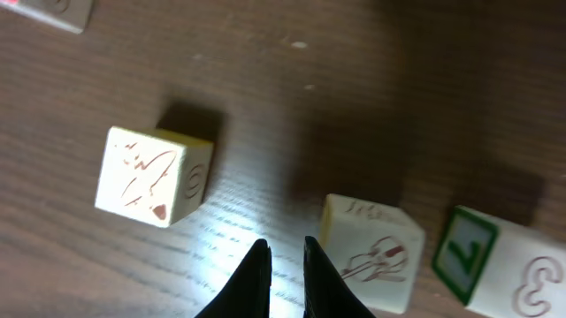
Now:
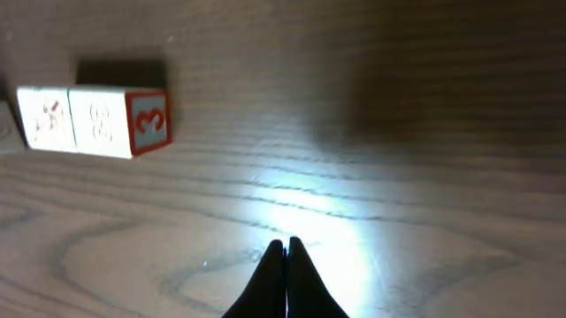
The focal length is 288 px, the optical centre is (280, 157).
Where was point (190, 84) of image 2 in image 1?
out of view
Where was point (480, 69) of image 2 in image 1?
out of view
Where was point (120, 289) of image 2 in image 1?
out of view
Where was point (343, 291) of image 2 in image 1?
out of view
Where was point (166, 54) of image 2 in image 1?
[549, 190]
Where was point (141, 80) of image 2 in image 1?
[496, 207]
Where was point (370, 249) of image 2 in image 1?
out of view
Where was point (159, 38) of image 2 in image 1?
[548, 170]
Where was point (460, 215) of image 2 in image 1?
out of view
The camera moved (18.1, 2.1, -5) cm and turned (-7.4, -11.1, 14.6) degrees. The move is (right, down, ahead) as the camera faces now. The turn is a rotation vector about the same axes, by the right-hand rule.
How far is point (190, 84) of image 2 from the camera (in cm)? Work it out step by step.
Same point in image 1: out of view, so can't triangulate
Estimated depth ≈ 14.1 cm
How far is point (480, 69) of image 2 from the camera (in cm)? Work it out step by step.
Same point in image 1: out of view, so can't triangulate
Estimated depth ≈ 10.8 cm
